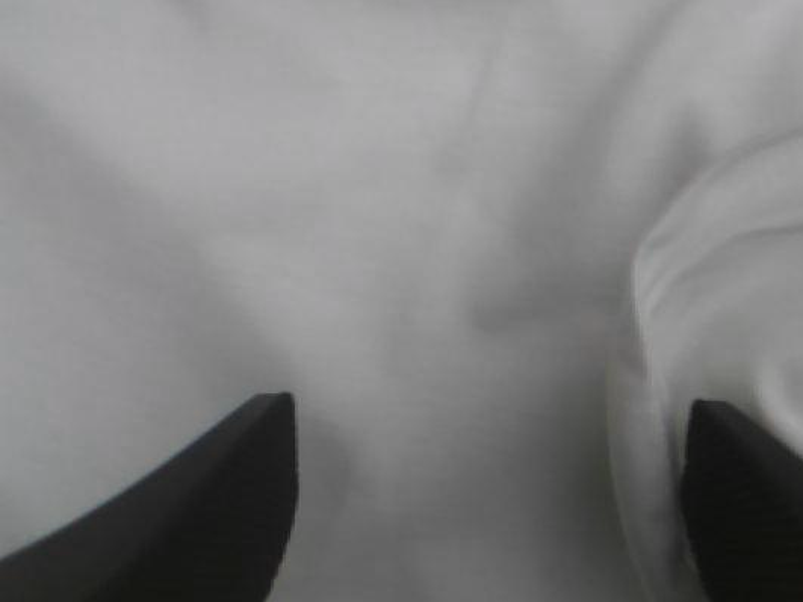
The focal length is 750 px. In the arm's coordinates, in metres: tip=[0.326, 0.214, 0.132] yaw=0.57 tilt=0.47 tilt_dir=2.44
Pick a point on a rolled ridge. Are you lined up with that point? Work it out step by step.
Rolled ridge: pixel (647, 440)
Where the gripper would land: (515, 416)
Gap right in the picture ~ 0.027 m
Gap up in the picture ~ -0.001 m
Picture right, in the arm's axes = (cos(yaw), sin(yaw)) = (cos(0.57), sin(0.57)) = (0.842, 0.540)
Picture up, in the arm's axes = (-sin(yaw), cos(yaw)) = (-0.540, 0.842)
Move = gap right * picture right + gap up * picture up = 0.027 * (0.842, 0.540) + (-0.001) * (-0.540, 0.842) = (0.023, 0.014) m
Goal = tip + move = (0.326, 0.214) + (0.023, 0.014) = (0.349, 0.228) m
Distance to move = sqrt(0.023**2 + 0.014**2) = 0.027 m
Lined up (within 0.02 m)? 0.027 >= 0.02, so no
